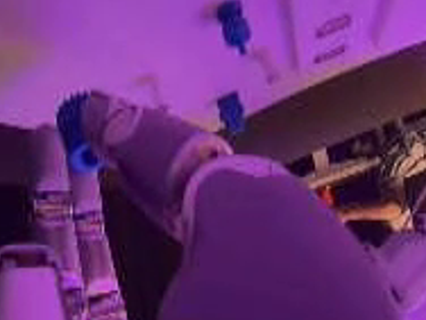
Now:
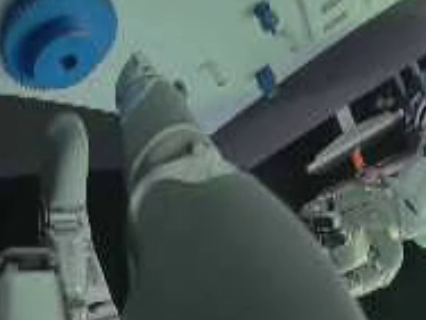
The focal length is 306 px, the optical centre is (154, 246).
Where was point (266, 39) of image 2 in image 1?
[231, 57]
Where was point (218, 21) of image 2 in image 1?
[160, 19]
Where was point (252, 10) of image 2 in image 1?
[215, 11]
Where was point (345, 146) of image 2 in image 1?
[315, 183]
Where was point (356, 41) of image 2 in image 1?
[349, 84]
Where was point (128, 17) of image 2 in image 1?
out of view
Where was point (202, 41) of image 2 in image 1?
[137, 46]
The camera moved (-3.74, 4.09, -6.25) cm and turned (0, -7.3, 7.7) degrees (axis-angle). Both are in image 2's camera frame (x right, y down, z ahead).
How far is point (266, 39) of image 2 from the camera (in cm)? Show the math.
Same point in image 1: (231, 57)
Lens distortion: too large to triangulate
Estimated depth ~ 23.5 cm
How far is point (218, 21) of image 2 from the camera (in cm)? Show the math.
Same point in image 1: (160, 19)
Lens distortion: too large to triangulate
Estimated depth ~ 19.2 cm
